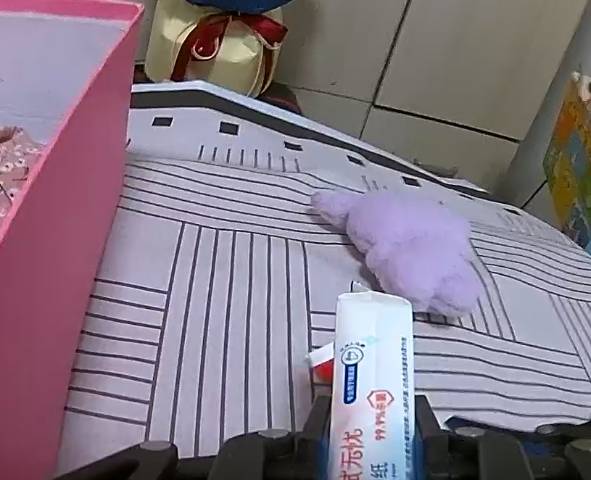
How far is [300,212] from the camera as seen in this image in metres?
0.350

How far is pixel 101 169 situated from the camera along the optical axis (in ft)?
0.710

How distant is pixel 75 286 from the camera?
0.646ft

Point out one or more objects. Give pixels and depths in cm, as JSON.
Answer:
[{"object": "open pink box", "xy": [19, 270], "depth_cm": 11.7}, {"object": "striped bedsheet", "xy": [230, 299], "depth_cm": 27.0}]

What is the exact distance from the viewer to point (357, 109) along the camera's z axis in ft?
3.296

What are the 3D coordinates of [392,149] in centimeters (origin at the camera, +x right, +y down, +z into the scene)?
(19.2, -18.3, 106.6)

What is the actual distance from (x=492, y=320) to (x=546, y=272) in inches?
4.15

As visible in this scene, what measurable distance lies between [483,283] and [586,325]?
8.8cm

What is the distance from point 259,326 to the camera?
0.260 metres

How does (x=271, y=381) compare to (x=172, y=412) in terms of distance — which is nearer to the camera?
(x=172, y=412)

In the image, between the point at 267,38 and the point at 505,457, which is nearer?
the point at 505,457

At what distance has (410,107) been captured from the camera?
101.0 centimetres

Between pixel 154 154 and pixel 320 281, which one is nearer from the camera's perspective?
pixel 320 281

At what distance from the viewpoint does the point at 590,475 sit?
7.6cm

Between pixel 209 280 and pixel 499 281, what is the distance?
0.191 m

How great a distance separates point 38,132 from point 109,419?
171 mm

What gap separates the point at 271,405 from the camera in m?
0.224

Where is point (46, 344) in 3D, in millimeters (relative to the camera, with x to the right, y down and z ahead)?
(-78, 31, 153)
